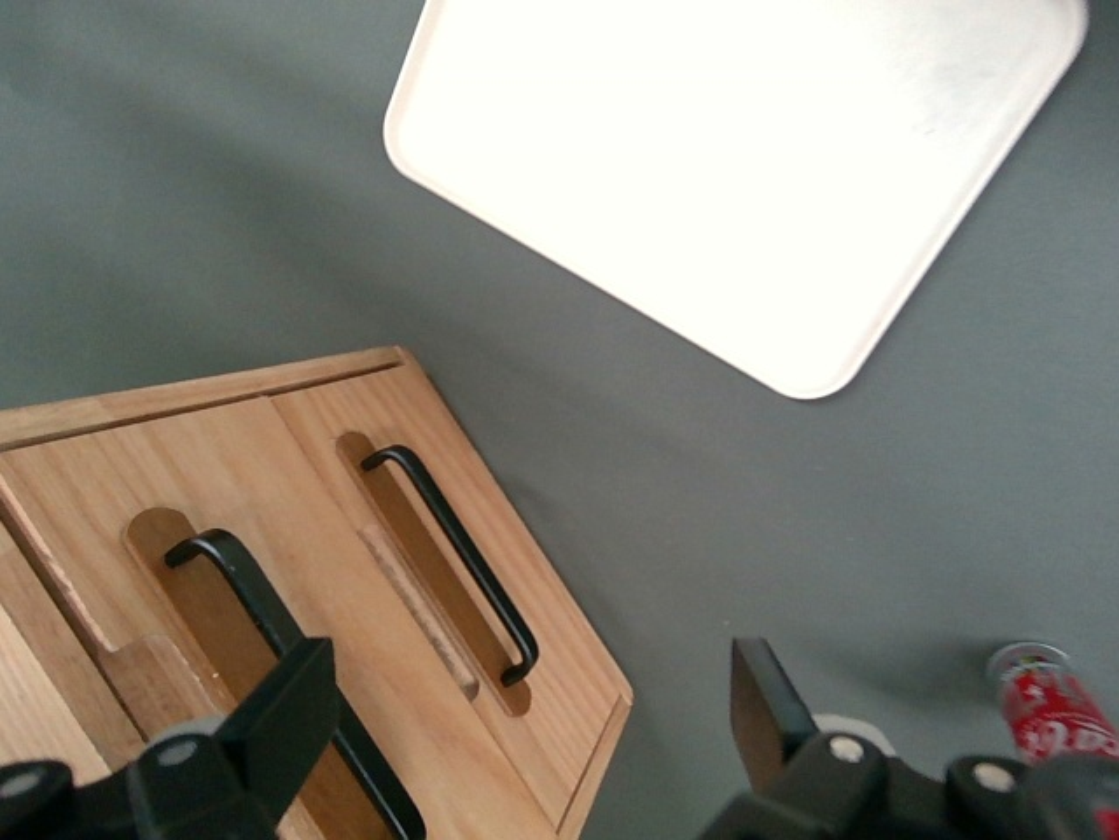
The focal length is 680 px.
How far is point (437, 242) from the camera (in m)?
0.518
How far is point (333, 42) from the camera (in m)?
0.506
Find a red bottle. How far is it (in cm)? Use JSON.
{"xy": [1051, 700], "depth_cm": 39.4}
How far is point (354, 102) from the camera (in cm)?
51.3
